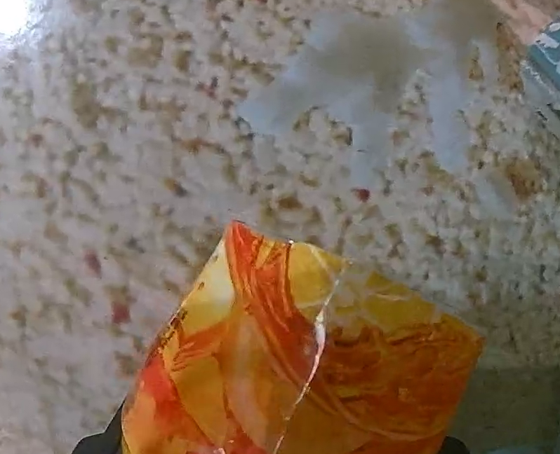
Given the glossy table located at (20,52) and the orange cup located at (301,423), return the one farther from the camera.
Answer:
The glossy table
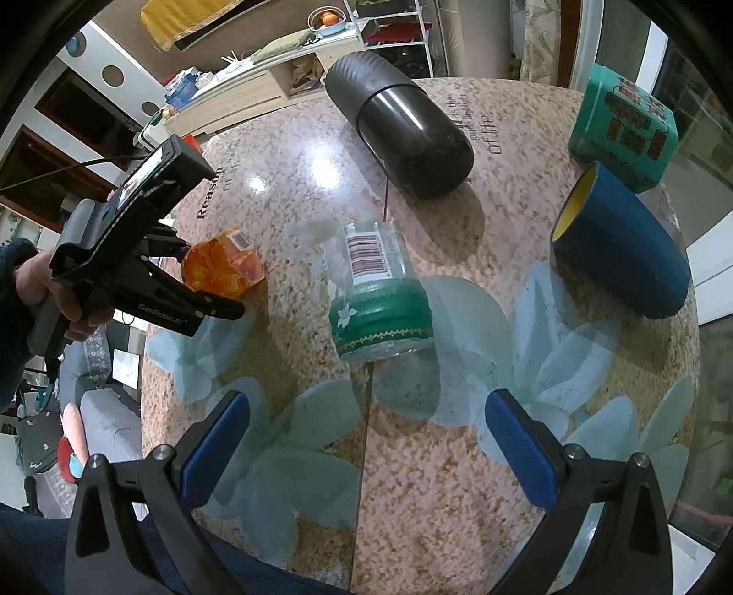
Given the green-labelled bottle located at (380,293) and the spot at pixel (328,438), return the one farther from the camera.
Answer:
The spot at pixel (328,438)
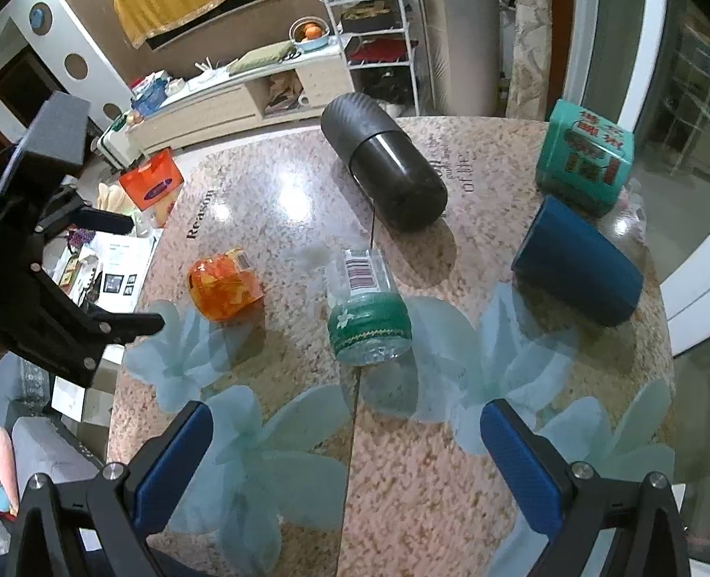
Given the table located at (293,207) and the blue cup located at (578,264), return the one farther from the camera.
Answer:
The table
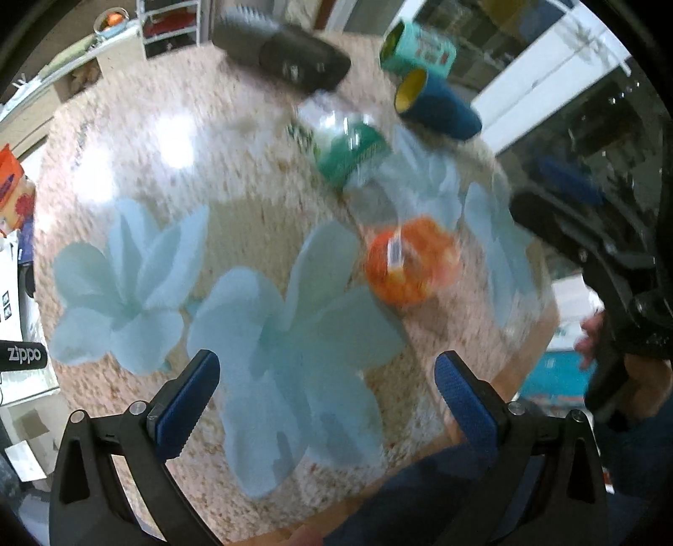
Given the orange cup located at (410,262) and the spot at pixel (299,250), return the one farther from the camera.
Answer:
The spot at pixel (299,250)
